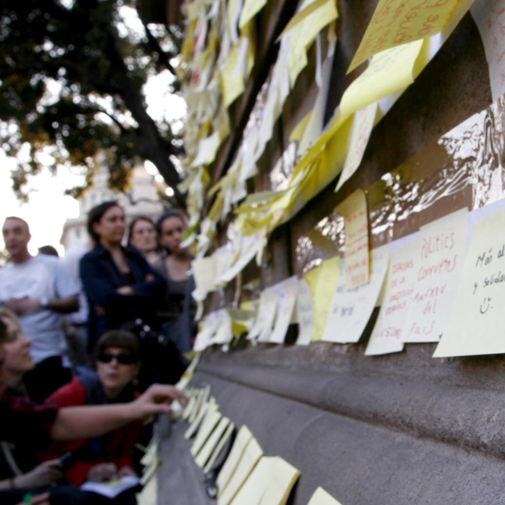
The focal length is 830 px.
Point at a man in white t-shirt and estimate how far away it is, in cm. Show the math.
Position in the image: (36, 306)
Opposite edges: (12, 216), (53, 390)
Apparent size = √((53 − 12)² + (390 − 216)²) = 179 px
Actual size ≈ 102.9 cm
Distance from the camera = focal length × actual size ÷ apparent size = 830 × 102.9 ÷ 179 = 477.1 cm
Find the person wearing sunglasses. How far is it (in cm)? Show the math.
Position in the image: (101, 392)
Opposite edges: (89, 479), (117, 329)
Apparent size = √((117 − 89)² + (479 − 329)²) = 153 px
Actual size ≈ 73.4 cm
Distance from the camera = focal length × actual size ÷ apparent size = 830 × 73.4 ÷ 153 = 398.2 cm
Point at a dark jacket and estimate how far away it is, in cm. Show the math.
Position in the image: (113, 301)
Opposite edges: (79, 275), (161, 304)
Apparent size = √((161 − 79)² + (304 − 275)²) = 87 px
Actual size ≈ 46.3 cm
Distance from the camera = focal length × actual size ÷ apparent size = 830 × 46.3 ÷ 87 = 441.7 cm
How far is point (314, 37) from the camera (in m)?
2.128
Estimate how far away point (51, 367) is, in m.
4.618
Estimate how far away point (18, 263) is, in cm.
498.0
